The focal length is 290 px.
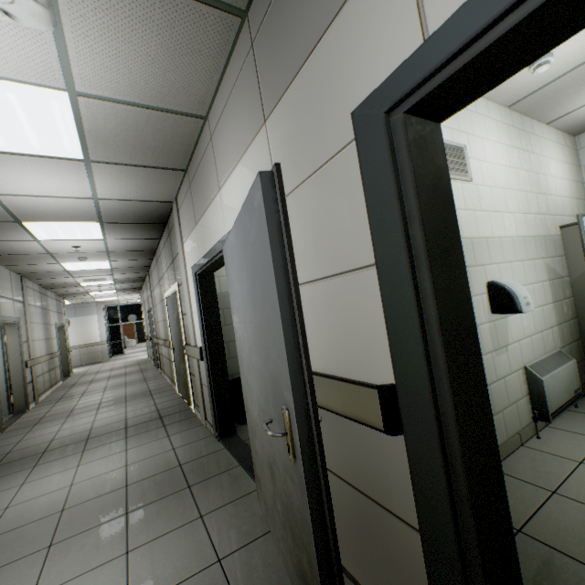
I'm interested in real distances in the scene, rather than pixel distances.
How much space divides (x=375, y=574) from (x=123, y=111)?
346 cm

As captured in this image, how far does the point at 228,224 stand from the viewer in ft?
8.16

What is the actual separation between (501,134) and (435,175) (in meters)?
2.97

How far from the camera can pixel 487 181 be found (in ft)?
9.25

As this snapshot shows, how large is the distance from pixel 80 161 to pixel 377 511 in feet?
12.6

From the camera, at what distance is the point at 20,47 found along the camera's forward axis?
1.77m

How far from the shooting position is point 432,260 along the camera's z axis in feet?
3.08

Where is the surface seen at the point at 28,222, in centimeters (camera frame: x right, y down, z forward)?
(-389, -103, 431)

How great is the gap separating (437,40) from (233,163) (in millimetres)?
1703

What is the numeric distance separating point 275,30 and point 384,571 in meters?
2.66

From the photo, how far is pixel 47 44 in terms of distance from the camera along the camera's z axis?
5.83 ft

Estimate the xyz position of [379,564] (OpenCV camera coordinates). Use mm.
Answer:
(385, 1198, 1289)

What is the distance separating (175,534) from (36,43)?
333cm

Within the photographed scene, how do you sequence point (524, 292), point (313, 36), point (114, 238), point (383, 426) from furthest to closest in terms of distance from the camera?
point (114, 238), point (524, 292), point (313, 36), point (383, 426)

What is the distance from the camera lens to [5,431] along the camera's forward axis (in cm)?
538

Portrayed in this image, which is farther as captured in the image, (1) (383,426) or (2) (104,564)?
(2) (104,564)

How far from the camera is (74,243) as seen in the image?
5570mm

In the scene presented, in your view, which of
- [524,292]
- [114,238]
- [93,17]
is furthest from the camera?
[114,238]

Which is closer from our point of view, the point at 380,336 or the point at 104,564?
the point at 380,336

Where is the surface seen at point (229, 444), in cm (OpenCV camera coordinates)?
(-72, 175, 337)

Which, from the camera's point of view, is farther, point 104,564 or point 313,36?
point 104,564

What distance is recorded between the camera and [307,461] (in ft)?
3.69

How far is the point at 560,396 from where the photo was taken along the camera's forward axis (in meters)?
2.73
